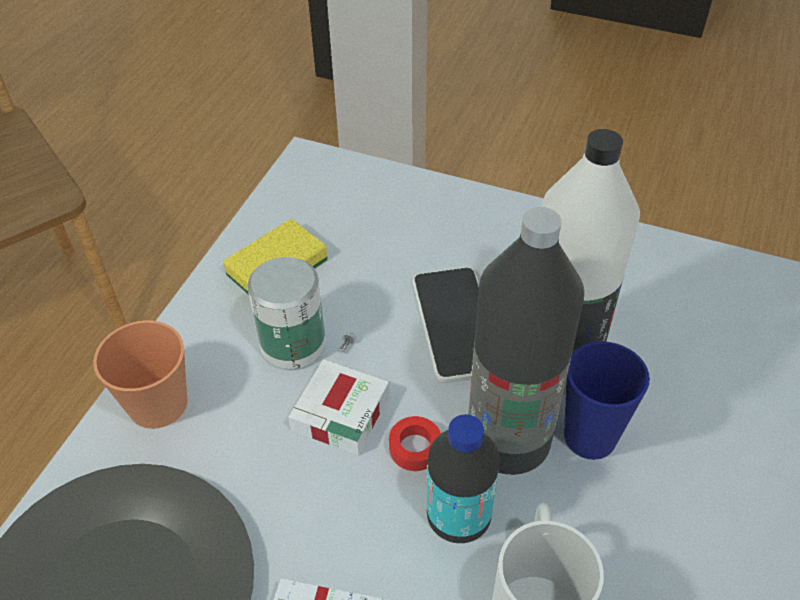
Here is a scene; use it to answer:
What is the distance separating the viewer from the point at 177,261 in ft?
7.46

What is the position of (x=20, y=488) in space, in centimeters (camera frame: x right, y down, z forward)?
(-80.2, 39.8, 184.0)

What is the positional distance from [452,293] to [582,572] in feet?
1.26

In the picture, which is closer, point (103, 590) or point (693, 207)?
point (103, 590)

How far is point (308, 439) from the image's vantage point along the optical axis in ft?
2.98

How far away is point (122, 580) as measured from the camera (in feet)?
2.64

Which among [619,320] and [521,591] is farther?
[619,320]

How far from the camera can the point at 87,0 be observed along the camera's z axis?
313.8 centimetres

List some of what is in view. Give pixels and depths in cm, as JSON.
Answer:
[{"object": "mug", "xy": [548, 563], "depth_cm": 77.7}, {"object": "cup", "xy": [605, 384], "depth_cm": 88.2}]

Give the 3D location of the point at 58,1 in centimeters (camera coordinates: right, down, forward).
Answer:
(-123.0, -107.5, 313.6)

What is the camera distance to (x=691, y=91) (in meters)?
2.74

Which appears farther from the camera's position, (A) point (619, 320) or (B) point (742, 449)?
(A) point (619, 320)

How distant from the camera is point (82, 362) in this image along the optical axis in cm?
205.8

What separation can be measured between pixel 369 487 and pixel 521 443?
0.16 m

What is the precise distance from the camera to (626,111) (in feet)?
8.77

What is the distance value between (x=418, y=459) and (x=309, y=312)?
7.44 inches

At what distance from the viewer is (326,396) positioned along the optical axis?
0.91 meters

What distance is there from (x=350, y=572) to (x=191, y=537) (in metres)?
0.16
